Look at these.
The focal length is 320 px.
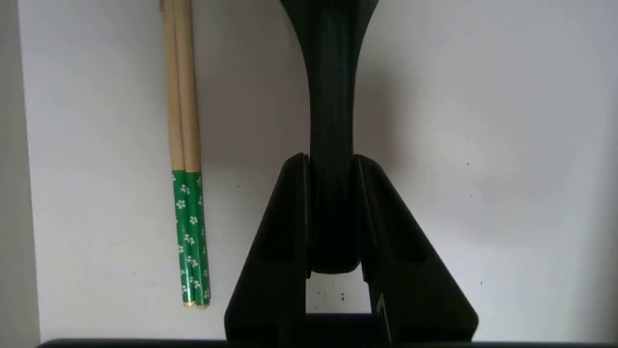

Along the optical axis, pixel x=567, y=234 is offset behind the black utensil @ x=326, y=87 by 4.5 centimeters.
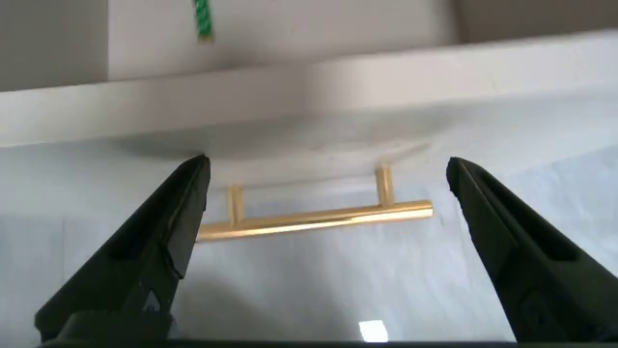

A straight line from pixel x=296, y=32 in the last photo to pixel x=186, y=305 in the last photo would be 25.5 centimeters long.
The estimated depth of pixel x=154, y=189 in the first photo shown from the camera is 16.8 centimeters.
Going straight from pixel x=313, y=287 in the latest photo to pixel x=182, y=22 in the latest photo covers 26.2 centimeters.
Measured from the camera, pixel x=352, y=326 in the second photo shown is 25.5 centimeters away.
